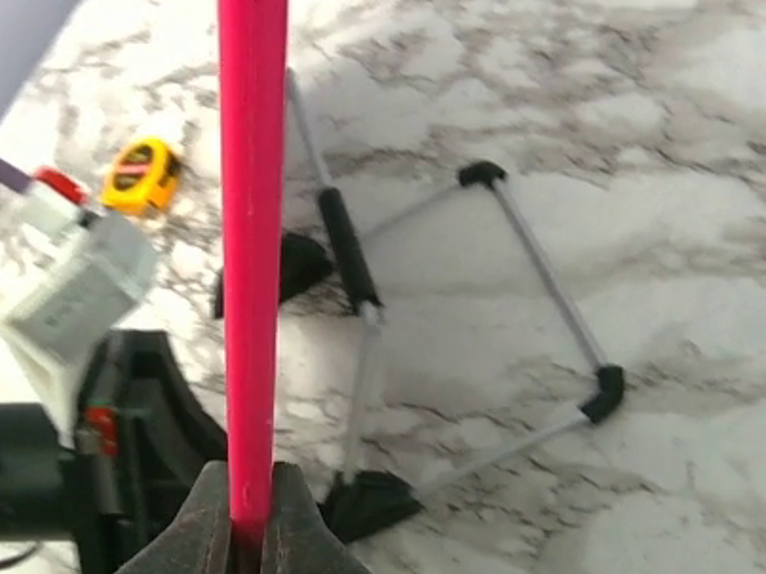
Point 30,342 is 17 centimetres above the table.
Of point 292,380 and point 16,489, point 292,380 is lower.
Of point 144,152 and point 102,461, point 102,461 is higher.
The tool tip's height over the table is 18 centimetres.
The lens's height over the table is 30 centimetres.
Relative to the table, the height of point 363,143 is 0 centimetres.
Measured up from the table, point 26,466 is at 13 centimetres.
